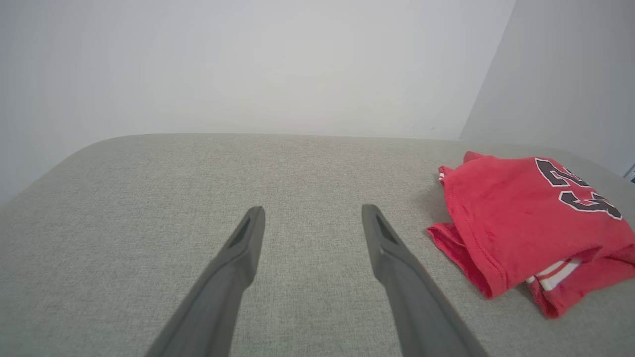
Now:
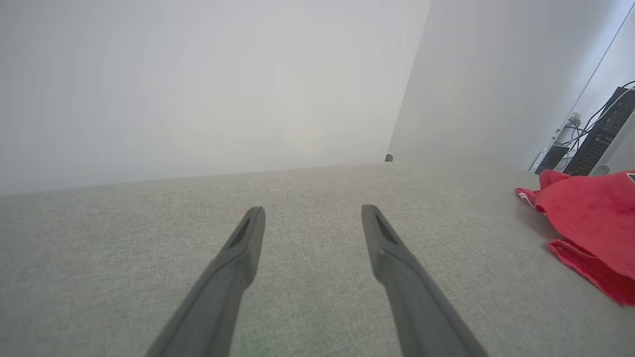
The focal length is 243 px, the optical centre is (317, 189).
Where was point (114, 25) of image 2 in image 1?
[271, 31]
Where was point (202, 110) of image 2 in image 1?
[315, 92]
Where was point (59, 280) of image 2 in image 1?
[268, 165]
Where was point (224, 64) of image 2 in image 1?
[335, 59]
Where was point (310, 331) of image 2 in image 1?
[391, 201]
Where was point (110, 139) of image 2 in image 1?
[255, 108]
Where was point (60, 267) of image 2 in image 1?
[266, 161]
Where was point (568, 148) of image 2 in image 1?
out of view
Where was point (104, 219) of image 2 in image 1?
[277, 146]
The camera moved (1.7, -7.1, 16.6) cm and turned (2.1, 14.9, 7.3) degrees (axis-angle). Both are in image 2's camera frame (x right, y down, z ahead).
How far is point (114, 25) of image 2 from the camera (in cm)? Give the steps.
In image 1: (271, 31)
Lens distortion: too large to triangulate
Depth ≈ 34.8 cm
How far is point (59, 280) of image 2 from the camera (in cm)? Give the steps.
In image 1: (268, 165)
Lens distortion: too large to triangulate
Depth ≈ 16.0 cm
